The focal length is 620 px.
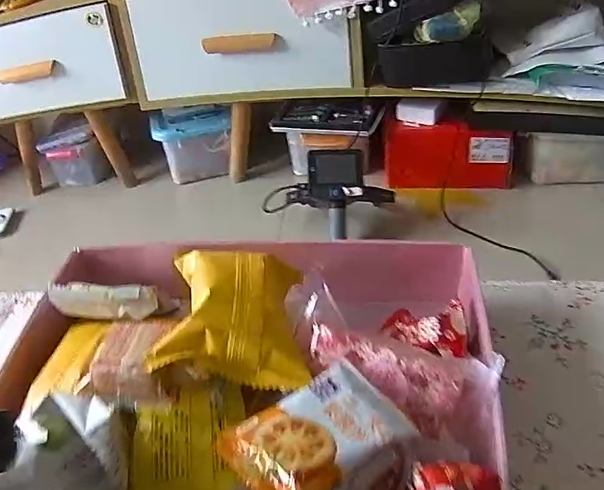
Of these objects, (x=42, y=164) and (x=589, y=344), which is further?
(x=42, y=164)

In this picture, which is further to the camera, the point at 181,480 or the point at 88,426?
the point at 181,480

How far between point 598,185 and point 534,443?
0.97 meters

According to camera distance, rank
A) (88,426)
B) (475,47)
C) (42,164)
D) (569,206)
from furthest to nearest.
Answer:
1. (42,164)
2. (569,206)
3. (475,47)
4. (88,426)

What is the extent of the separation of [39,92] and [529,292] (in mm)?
991

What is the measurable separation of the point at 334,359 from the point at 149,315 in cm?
12.3

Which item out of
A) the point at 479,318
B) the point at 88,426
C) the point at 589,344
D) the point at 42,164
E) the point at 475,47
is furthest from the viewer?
the point at 42,164

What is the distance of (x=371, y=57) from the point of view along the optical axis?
3.335 feet

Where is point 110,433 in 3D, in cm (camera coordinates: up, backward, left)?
(-7.3, -22.5, 7.5)

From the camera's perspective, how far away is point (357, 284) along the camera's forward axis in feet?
1.25

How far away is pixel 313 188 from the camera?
3.085 feet

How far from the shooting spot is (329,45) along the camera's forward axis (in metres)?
0.99

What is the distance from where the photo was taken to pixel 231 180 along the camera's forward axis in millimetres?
1207

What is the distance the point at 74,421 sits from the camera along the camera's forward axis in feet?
0.74

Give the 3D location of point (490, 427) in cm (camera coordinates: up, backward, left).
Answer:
(-7.9, -25.8, -8.5)

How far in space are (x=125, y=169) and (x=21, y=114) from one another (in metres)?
0.24

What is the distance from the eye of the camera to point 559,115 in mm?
1019

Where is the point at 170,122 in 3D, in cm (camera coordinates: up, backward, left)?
(24.2, -116.1, 25.0)

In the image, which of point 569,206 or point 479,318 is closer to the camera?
point 479,318

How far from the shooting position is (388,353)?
10.91 inches

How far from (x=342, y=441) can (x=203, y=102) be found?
3.063 ft

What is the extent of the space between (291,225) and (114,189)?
411 millimetres

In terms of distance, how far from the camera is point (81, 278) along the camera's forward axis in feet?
1.26
